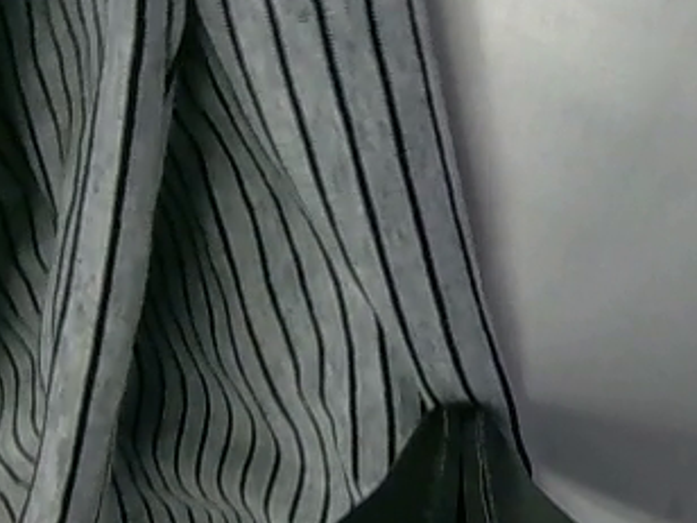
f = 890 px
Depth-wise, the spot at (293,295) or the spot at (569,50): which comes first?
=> the spot at (569,50)
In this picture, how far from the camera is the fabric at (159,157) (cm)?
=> ~14.3 cm
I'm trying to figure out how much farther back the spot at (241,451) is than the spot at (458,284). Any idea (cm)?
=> ~4.3 cm
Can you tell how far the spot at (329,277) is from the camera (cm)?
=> ~14.1 cm
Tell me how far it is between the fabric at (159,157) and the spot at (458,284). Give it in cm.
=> ~5.1 cm
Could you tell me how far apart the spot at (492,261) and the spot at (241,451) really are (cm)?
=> ~6.7 cm
